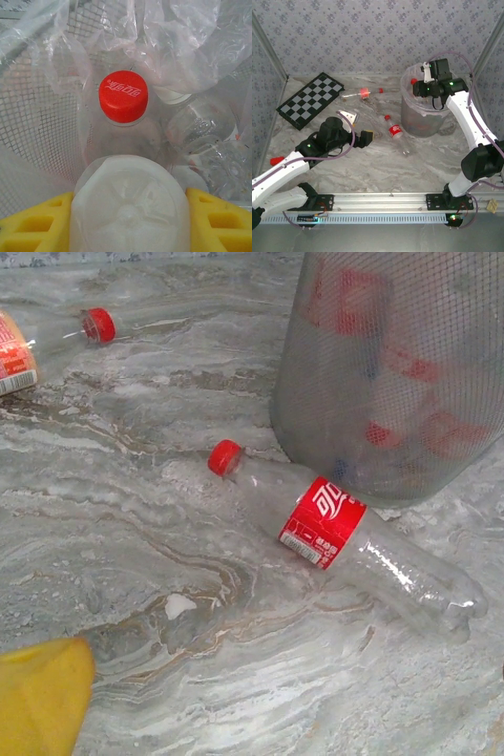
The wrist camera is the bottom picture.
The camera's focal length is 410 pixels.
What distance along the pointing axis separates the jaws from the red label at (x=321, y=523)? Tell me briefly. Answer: 7.9 in more.
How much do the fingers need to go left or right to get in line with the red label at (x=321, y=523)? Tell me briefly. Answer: Roughly 0.8 in right for the red label at (x=321, y=523).
